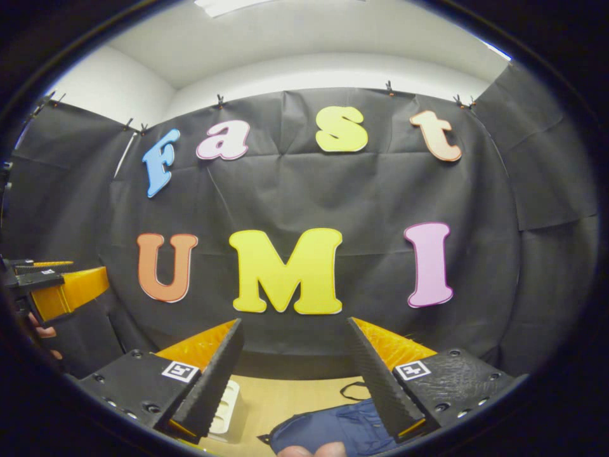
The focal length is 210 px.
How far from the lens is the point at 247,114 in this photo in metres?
0.77

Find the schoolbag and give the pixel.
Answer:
[325, 429]

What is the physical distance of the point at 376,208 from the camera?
24.77 inches

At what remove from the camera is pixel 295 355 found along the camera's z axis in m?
0.54

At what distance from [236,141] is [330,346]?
0.89 meters

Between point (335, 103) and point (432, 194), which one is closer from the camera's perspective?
point (432, 194)

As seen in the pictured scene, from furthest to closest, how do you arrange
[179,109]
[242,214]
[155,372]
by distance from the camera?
[179,109] → [242,214] → [155,372]

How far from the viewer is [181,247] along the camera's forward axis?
0.67 metres

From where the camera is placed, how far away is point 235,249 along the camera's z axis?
644mm

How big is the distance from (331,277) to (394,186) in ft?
1.27

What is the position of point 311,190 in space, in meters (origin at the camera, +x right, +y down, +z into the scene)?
(0.023, -0.138, 0.658)

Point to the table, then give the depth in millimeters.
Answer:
[294,396], 500 millimeters

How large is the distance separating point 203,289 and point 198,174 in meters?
0.50

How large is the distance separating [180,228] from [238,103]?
0.71 m

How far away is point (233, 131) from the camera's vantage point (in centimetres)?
74.5

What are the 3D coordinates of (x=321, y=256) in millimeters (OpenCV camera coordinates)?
(51, 93, 612)

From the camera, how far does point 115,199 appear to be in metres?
0.73

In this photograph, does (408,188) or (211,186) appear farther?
(211,186)

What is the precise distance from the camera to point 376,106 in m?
0.69
